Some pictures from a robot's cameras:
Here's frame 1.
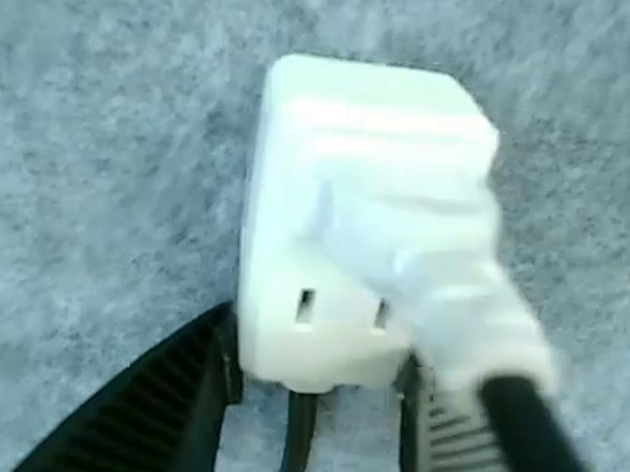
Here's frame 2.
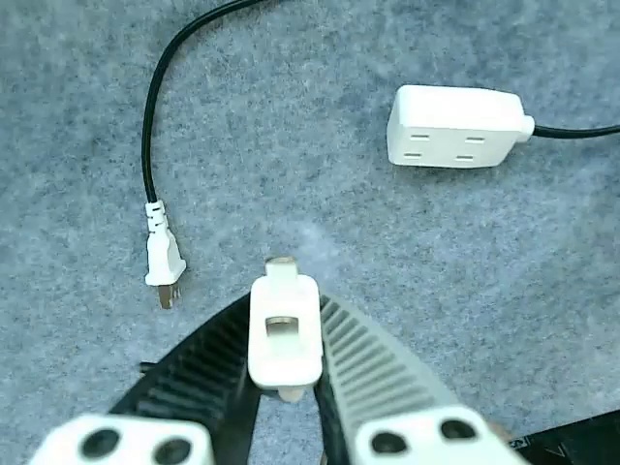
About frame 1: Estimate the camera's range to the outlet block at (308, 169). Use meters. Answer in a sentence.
The depth of the outlet block at (308, 169) is 0.081 m.

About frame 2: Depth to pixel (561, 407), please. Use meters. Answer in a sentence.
From where the picture was taken, pixel (561, 407) is about 0.259 m away.

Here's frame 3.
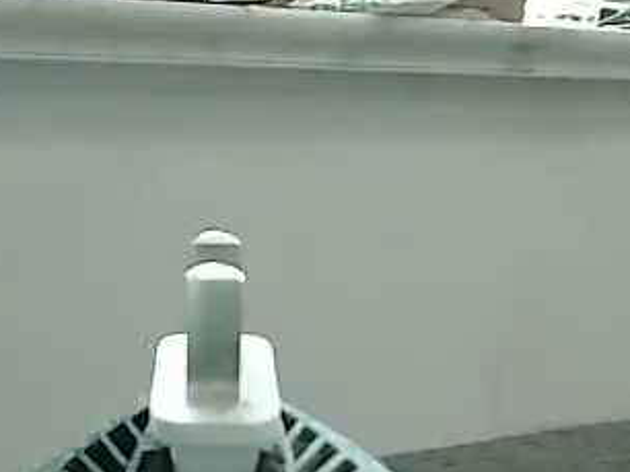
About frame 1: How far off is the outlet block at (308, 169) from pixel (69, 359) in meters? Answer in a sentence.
Between pixel (69, 359) and the outlet block at (308, 169), the distance is 0.060 m.

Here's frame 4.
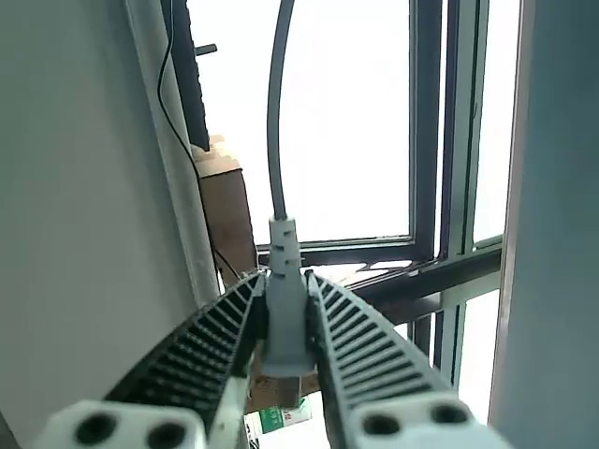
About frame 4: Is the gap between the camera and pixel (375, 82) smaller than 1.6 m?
Yes

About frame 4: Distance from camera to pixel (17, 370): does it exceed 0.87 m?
No

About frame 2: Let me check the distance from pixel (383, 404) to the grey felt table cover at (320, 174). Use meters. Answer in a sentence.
The distance separating pixel (383, 404) and the grey felt table cover at (320, 174) is roughly 0.132 m.

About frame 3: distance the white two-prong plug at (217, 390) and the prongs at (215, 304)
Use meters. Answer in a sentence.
In the real scene, the white two-prong plug at (217, 390) and the prongs at (215, 304) are separated by 0.012 m, point to point.

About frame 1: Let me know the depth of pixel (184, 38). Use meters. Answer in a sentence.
Pixel (184, 38) sits 0.088 m from the camera.

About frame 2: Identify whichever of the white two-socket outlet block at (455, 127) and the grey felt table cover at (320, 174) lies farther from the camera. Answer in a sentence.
Depth comparison of the white two-socket outlet block at (455, 127) and the grey felt table cover at (320, 174): the farther is the grey felt table cover.

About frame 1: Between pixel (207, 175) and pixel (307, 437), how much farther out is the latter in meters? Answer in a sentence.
The distance from the camera to pixel (307, 437) exceeds that to pixel (207, 175) by 0.027 m.

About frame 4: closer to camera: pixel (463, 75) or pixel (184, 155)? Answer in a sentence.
Looking at pixel (463, 75) and pixel (184, 155), the camera sits closer to pixel (184, 155).

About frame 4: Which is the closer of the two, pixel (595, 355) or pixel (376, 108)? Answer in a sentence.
Out of pixel (595, 355) and pixel (376, 108), closest to the camera is pixel (595, 355).

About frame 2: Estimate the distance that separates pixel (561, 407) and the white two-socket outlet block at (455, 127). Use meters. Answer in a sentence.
Measured in 3D, the distance from pixel (561, 407) to the white two-socket outlet block at (455, 127) is 0.196 m.

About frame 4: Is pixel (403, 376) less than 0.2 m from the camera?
Yes

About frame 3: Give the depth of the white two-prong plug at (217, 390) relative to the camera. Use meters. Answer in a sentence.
The white two-prong plug at (217, 390) is at a depth of 0.120 m.

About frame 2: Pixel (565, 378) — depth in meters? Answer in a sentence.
From where the picture was taken, pixel (565, 378) is about 0.249 m away.

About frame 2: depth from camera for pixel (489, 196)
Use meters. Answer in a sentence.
The camera is separated from pixel (489, 196) by 0.203 m.

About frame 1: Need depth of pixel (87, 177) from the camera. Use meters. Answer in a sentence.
The image puts pixel (87, 177) at a depth of 0.096 m.

